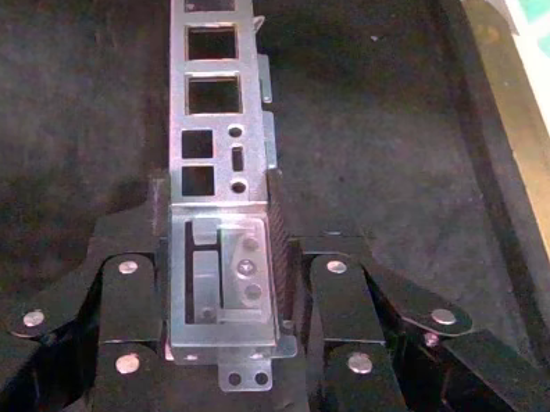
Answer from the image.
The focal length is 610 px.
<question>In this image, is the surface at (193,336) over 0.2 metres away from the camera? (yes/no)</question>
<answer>no</answer>
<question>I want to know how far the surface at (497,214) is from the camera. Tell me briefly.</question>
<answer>Close to 0.306 metres.</answer>
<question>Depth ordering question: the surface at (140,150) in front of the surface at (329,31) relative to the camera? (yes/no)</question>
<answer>yes</answer>
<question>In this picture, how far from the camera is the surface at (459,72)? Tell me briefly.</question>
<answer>About 0.337 metres from the camera.</answer>
